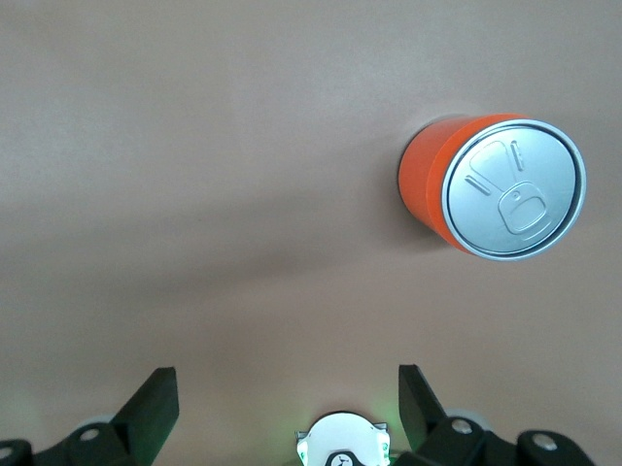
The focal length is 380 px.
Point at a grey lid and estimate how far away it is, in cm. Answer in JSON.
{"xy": [515, 182], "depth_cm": 42.3}
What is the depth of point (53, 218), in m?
0.651
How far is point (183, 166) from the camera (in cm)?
62.3
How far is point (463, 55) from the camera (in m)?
0.572
